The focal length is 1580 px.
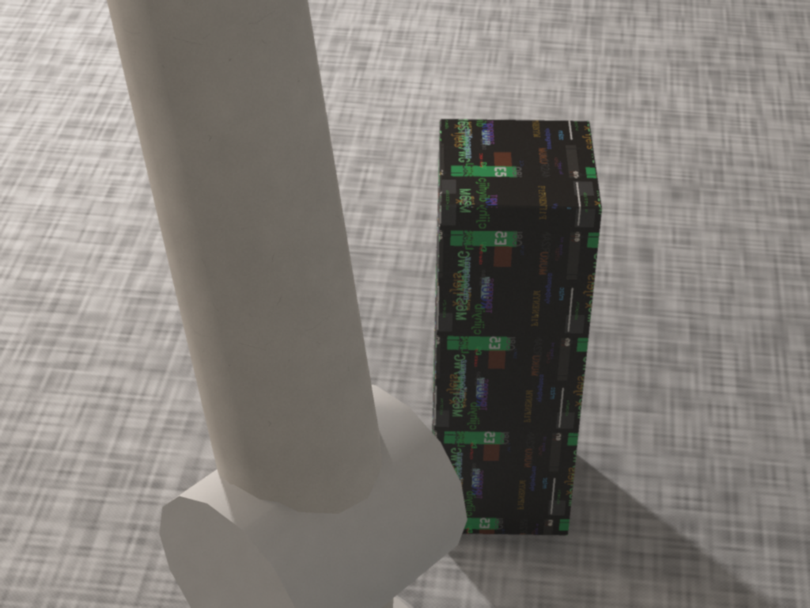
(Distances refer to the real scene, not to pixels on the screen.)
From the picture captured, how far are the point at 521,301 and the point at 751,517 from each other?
20.7 centimetres

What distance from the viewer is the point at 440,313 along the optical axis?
740 mm

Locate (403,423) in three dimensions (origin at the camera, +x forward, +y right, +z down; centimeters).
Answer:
(65.5, -0.1, 5.0)

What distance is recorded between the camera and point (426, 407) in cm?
91.2

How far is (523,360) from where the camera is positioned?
758mm

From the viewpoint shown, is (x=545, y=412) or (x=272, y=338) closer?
(x=272, y=338)

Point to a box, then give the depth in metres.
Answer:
(513, 314), 0.740 metres

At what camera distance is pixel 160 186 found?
21.96 inches

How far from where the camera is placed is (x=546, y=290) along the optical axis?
0.731 metres

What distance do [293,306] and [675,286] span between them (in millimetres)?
478

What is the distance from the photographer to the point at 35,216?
1055mm

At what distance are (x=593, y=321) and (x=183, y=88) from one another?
49.3cm

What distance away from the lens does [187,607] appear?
2.607ft

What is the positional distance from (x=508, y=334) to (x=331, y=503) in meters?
0.162

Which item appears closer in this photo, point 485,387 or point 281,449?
point 281,449

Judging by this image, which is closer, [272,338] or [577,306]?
[272,338]

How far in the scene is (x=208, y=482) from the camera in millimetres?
634

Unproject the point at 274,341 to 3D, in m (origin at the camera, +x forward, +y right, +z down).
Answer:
(0.578, -0.047, 0.014)
